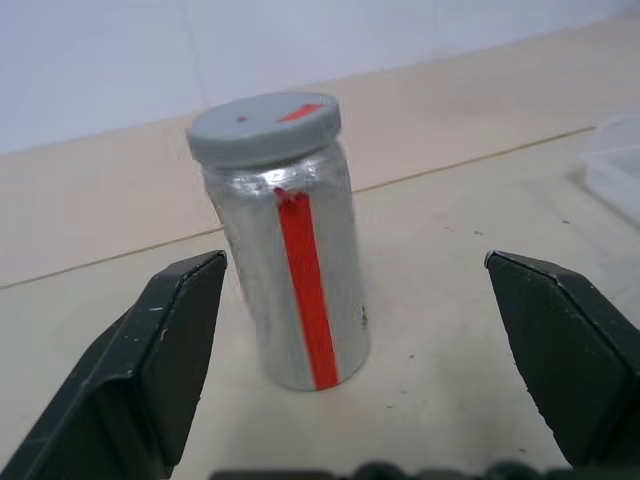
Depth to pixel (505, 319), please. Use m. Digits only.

0.10

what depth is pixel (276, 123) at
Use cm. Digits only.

11

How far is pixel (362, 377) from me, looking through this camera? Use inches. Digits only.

7

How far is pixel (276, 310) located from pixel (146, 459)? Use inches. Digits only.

3

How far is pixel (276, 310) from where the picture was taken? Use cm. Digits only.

13

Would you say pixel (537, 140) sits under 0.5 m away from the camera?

Yes.

